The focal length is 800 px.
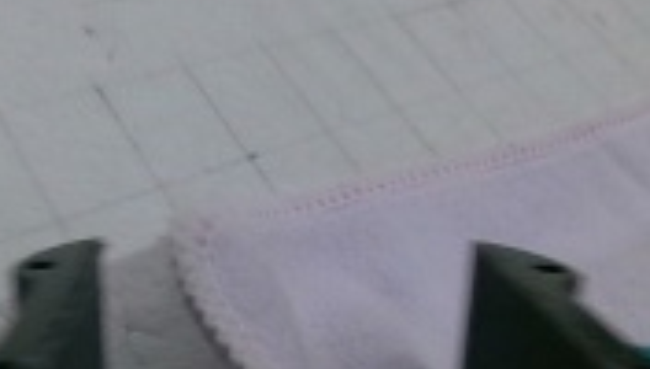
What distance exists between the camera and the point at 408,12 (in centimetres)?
19.9

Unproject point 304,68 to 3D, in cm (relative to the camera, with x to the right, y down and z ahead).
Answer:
(-0.5, -2.4, 17.2)

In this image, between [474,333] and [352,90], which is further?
[352,90]

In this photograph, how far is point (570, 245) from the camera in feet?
0.554

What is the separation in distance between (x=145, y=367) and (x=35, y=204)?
33 millimetres

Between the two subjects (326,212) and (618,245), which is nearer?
(326,212)

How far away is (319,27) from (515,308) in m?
0.104

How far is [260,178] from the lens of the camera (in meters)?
0.147

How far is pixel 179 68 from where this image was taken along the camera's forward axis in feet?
0.515

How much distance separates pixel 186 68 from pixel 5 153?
43 mm

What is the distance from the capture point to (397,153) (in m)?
0.167

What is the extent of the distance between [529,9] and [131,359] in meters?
0.151

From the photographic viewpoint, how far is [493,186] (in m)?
0.167

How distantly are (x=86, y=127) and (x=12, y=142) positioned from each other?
0.045 feet

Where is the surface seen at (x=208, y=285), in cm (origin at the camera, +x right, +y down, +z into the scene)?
(-1.5, 1.3, 10.3)

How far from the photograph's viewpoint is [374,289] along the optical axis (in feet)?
0.401

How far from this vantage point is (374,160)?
0.163 meters

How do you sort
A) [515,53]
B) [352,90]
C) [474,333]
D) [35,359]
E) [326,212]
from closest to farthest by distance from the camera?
1. [35,359]
2. [474,333]
3. [326,212]
4. [352,90]
5. [515,53]

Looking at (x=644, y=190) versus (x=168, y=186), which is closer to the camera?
(x=168, y=186)

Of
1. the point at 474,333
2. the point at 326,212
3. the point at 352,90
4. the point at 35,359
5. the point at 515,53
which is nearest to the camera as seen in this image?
the point at 35,359

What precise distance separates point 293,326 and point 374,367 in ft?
0.040

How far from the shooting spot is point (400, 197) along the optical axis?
14.6cm

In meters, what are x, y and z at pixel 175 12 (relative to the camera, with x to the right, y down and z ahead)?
(-0.031, -0.035, 0.167)
